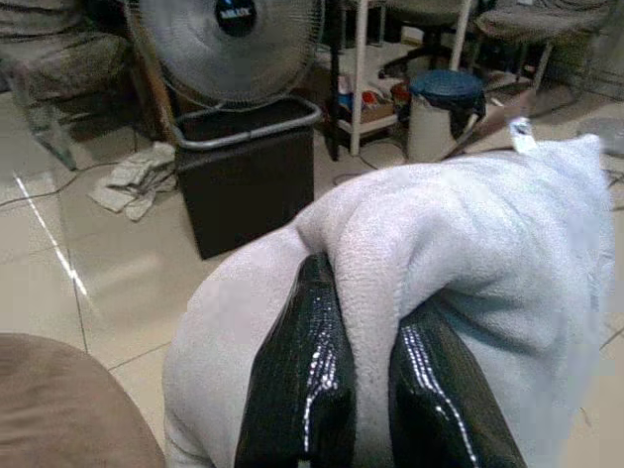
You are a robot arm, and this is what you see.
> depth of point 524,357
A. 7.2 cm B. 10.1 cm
B
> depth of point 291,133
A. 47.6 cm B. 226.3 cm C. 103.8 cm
C
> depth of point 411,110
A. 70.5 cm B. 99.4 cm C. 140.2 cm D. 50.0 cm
C
